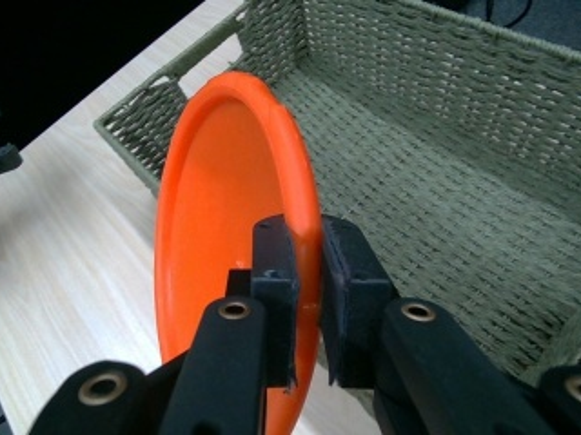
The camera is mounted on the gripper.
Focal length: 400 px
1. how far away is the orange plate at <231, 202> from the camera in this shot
The orange plate at <231, 202> lies at roughly 19.9 cm from the camera.
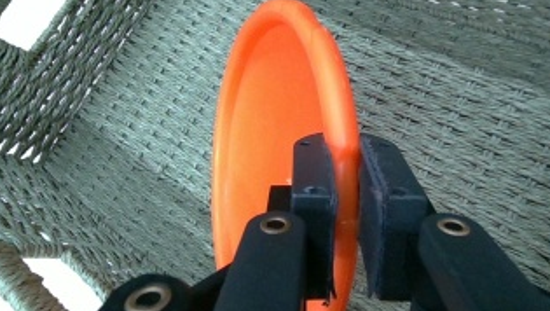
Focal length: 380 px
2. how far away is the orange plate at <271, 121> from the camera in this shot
The orange plate at <271, 121> lies at roughly 20.5 cm from the camera.
